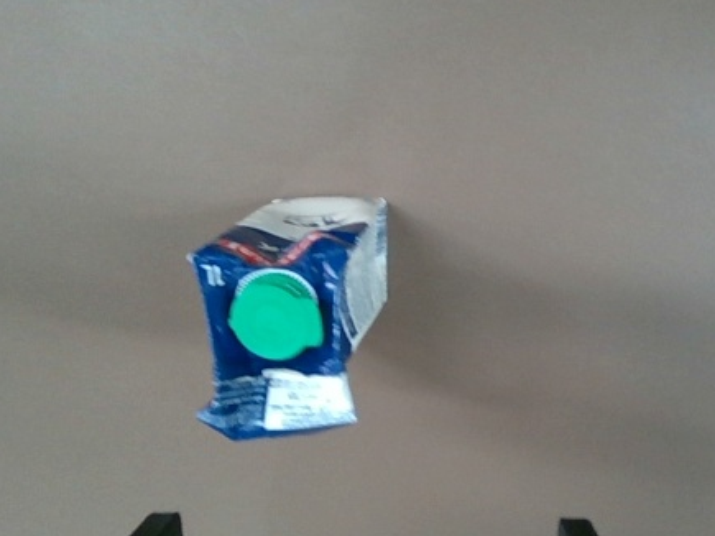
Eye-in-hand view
[request] i need the depth for the spot at pixel (286, 216)
[reply] 36.7 cm.
[request] is the spot at pixel (242, 87) behind the spot at pixel (152, 480) depth-wise
(Y/N)
[reply] N.
[request] Is the spot at pixel (419, 314) at less than 20 cm from the camera? (Y/N)
[reply] N.
[request] Distance of the spot at pixel (227, 517) relative to the spot at pixel (419, 314)?
[reply] 21.8 cm.
[request] what is distance of the spot at pixel (207, 153) to the camera
[reply] 43.1 cm.
[request] distance camera the spot at pixel (227, 517)
[reply] 48.6 cm.
[request] Please estimate how far the spot at pixel (58, 469) lies from the spot at pixel (242, 87).
[reply] 31.6 cm.
[request] What's the depth of the spot at pixel (58, 469) in this frame?
[reply] 49.3 cm.
